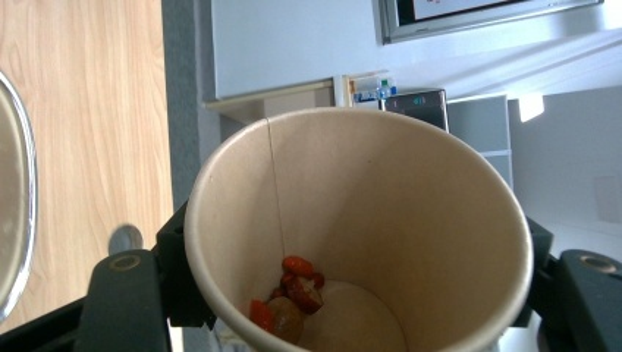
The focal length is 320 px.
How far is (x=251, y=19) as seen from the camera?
1.56 meters

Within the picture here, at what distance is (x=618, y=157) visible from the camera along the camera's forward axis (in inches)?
87.30

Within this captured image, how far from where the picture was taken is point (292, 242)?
13.3cm

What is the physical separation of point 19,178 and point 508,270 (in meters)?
0.21

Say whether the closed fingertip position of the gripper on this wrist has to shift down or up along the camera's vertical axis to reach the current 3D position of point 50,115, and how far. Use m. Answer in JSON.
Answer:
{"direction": "up", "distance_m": 0.064}

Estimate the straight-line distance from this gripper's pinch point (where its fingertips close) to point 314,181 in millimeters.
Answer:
10

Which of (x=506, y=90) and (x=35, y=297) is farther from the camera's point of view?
(x=506, y=90)

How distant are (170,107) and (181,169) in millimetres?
267

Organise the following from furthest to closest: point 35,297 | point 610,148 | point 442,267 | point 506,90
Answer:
1. point 610,148
2. point 506,90
3. point 35,297
4. point 442,267

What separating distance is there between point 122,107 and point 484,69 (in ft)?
5.28

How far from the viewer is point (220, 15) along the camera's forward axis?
5.282 feet

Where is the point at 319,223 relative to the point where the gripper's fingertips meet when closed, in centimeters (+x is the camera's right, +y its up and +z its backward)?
(-0.5, -1.3, -2.0)

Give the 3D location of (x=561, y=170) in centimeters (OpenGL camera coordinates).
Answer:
(185.0, 3.7, -232.9)

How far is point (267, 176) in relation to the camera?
10.2 cm

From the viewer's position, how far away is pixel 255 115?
1828 millimetres

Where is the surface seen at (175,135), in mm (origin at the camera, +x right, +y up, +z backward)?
(-579, 173, -1367)

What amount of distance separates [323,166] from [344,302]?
0.204 feet

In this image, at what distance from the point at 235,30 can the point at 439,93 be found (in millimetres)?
1133

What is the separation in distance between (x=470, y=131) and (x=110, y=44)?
209.7cm

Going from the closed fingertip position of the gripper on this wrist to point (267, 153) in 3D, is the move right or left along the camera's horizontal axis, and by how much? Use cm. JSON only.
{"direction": "left", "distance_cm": 2.2}

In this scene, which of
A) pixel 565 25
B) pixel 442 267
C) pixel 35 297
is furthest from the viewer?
pixel 565 25

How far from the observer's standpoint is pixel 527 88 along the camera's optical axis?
1.89 metres

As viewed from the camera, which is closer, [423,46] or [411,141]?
[411,141]

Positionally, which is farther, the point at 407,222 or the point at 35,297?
the point at 35,297

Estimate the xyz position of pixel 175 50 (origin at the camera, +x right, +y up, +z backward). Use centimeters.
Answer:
(-60.6, 56.4, -142.7)

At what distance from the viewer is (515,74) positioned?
1597mm

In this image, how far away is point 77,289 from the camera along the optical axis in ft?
1.01
